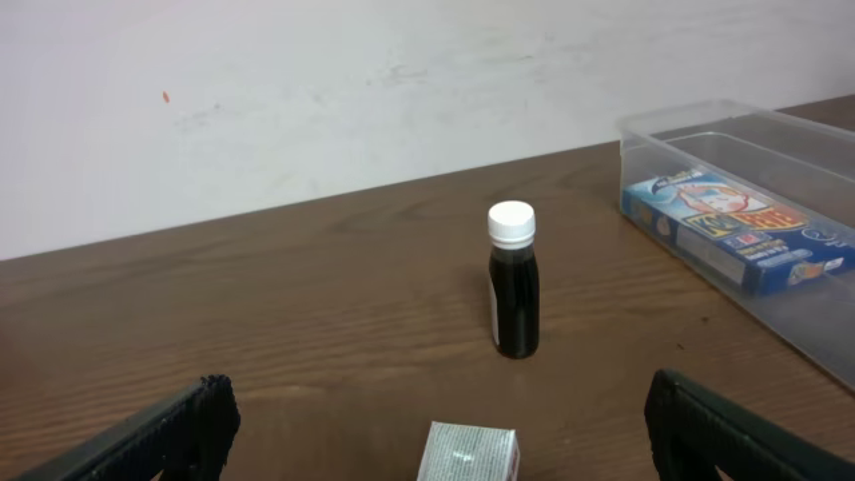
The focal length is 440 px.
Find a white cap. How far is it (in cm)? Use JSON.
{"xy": [512, 214], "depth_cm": 27.6}
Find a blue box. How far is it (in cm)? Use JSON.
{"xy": [770, 247], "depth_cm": 30.0}
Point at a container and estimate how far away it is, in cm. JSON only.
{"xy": [750, 162], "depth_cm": 41.6}
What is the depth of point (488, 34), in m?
0.54
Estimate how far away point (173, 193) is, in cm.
58.2
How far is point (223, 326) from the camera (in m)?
0.40
